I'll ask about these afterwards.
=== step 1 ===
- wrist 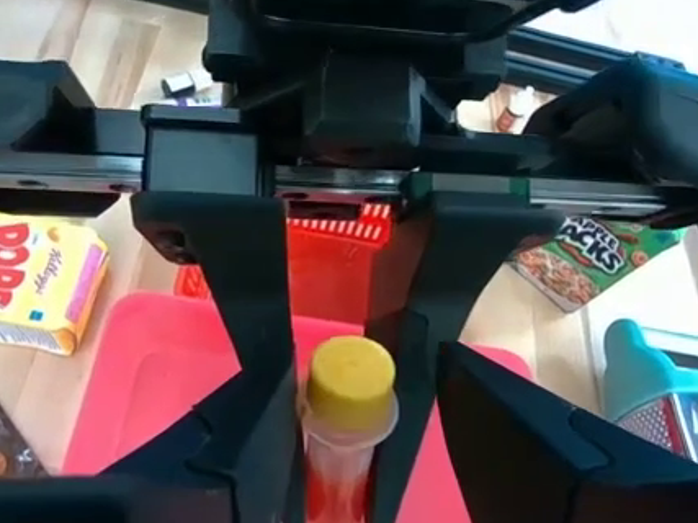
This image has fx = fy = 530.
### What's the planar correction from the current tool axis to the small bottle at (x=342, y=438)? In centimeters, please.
Left by 0.8 centimeters / down by 0.4 centimeters.

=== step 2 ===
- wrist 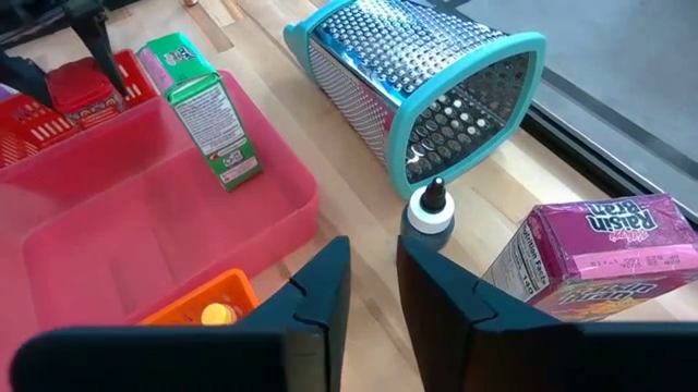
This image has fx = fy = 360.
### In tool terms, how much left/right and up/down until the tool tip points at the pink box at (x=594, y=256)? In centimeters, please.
Right by 10.5 centimeters / down by 2.9 centimeters.

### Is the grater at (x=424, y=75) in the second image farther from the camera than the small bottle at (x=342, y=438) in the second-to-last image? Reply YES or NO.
YES.

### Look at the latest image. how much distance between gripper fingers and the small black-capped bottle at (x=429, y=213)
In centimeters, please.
11.1 centimeters.

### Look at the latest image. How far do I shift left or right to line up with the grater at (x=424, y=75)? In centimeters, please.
Right by 4.4 centimeters.

